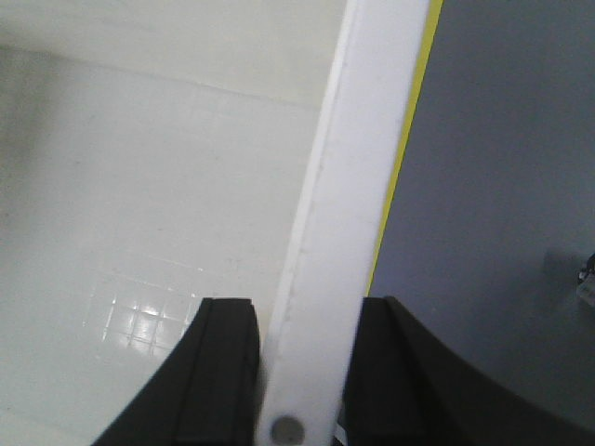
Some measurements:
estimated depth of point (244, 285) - 339 millimetres.
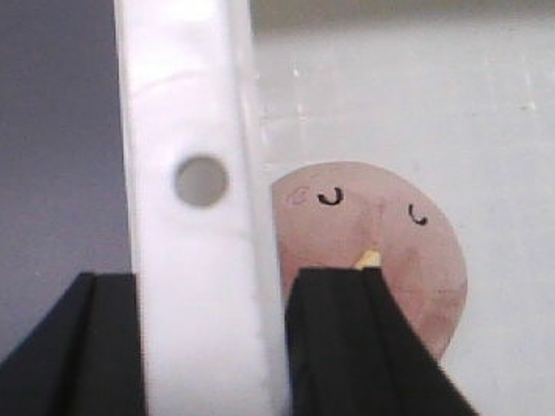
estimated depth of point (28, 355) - 89 millimetres.
